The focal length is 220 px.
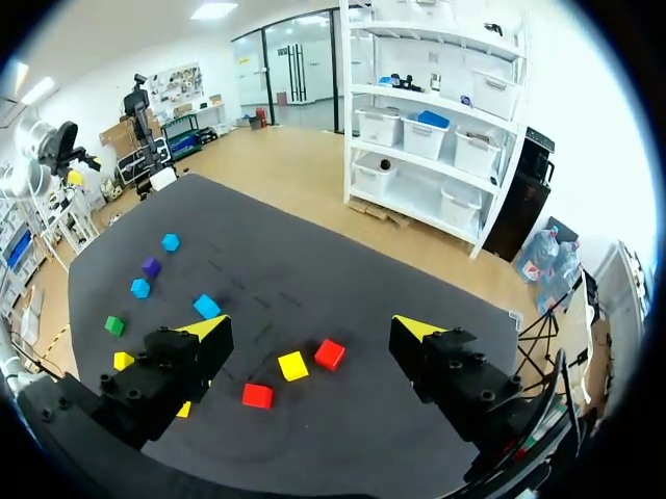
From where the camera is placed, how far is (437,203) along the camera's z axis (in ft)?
4.88

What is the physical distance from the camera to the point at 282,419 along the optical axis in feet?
0.71

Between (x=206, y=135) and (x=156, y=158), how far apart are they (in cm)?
172.4

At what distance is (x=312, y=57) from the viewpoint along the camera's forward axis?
246.0 cm

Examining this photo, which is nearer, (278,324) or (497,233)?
(278,324)

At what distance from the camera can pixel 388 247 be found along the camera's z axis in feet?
4.64

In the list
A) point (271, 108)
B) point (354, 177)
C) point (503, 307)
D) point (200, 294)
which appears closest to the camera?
point (200, 294)

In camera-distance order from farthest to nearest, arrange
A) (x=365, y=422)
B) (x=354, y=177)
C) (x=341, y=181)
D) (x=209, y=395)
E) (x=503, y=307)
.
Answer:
(x=341, y=181)
(x=354, y=177)
(x=503, y=307)
(x=209, y=395)
(x=365, y=422)

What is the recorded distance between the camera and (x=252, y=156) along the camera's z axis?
104.24 inches

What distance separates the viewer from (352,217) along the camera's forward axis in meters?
1.66

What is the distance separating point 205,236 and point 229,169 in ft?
7.34

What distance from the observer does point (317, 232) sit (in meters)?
0.48

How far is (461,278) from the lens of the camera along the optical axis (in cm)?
118.3

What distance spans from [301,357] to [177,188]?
0.75 m

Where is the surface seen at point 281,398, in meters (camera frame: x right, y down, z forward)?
(-0.051, 0.212, 0.240)

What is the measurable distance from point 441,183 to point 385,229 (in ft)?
2.23

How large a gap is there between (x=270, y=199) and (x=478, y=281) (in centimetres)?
176.2

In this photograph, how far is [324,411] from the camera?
22.6 centimetres

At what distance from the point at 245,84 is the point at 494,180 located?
4254mm

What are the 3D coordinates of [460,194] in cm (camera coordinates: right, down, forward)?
(95.5, -32.0, 124.3)

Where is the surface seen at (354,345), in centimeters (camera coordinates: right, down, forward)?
(5.2, 15.2, 29.5)

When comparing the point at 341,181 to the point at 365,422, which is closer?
the point at 365,422

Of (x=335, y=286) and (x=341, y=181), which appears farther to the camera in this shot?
(x=341, y=181)
